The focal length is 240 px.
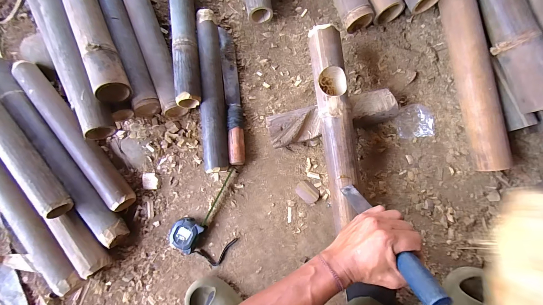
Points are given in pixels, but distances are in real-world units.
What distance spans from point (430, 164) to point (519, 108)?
0.173 metres

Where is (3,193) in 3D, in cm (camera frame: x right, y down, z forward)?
(-59.7, 9.1, 52.5)

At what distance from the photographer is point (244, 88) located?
57.8 centimetres

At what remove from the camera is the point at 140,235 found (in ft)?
1.860

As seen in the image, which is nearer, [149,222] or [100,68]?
[100,68]

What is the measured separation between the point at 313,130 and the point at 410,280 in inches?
12.74

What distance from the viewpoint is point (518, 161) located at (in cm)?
49.2

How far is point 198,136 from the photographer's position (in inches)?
22.77

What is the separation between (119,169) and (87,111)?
16.4 centimetres

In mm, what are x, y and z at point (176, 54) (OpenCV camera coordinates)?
(-209, -216, 517)

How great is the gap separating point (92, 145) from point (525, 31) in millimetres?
910

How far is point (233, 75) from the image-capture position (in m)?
0.571

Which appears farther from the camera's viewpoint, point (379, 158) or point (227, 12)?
point (227, 12)

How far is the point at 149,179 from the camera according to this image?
1.890 feet

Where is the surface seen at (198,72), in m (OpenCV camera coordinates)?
(-0.164, -0.180, 0.530)

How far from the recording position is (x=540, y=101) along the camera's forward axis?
39.8 centimetres

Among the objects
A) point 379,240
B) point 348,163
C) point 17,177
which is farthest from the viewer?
point 17,177

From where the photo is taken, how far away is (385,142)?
52.6 centimetres

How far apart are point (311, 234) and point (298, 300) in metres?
0.246

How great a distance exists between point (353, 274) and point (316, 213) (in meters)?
0.229

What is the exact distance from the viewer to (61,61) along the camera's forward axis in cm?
50.1

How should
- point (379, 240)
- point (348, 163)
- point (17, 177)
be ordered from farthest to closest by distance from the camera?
point (17, 177) > point (348, 163) > point (379, 240)
